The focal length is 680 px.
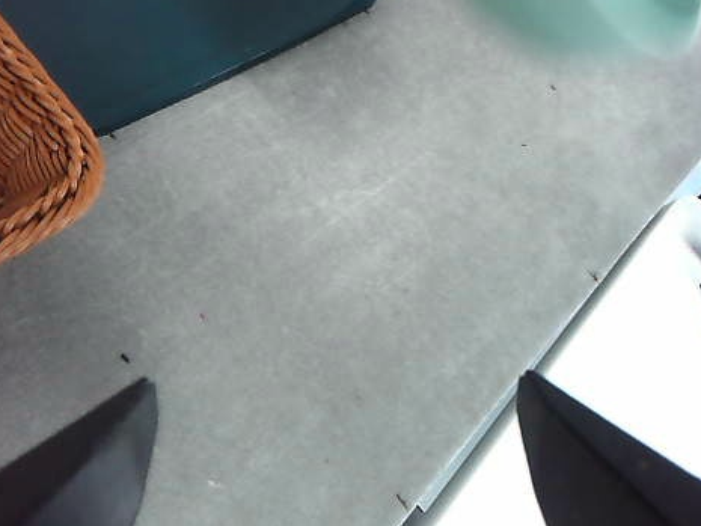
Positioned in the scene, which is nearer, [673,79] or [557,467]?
[557,467]

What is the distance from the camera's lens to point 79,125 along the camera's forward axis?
0.299 metres

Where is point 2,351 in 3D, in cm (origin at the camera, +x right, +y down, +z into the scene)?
(-15.9, 4.1, 31.4)

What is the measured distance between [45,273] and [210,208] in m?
0.093

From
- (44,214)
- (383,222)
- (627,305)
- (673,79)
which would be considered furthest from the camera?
(673,79)

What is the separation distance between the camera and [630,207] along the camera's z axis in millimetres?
537

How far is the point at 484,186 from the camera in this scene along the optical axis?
18.91 inches

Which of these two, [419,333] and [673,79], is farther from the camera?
[673,79]

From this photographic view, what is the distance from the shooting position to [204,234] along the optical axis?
377 mm

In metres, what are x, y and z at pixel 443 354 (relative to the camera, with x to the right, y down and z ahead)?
(0.056, 0.055, 0.415)

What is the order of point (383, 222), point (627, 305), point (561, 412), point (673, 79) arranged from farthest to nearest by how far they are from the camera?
point (673, 79) → point (627, 305) → point (383, 222) → point (561, 412)

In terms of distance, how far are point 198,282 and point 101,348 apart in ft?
0.196

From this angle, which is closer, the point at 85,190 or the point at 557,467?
the point at 557,467

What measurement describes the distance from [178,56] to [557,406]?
0.358 metres

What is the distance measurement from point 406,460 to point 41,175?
0.775ft

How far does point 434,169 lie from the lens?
1.530 ft

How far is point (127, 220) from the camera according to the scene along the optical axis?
1.184 feet

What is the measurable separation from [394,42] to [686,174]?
281mm

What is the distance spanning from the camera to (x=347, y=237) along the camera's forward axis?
0.416m

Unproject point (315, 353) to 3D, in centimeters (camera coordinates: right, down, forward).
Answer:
(-1.9, 5.0, 38.0)

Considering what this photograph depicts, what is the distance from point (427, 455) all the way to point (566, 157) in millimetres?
266

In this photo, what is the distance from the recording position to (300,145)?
0.426m

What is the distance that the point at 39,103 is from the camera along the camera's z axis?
0.976 ft
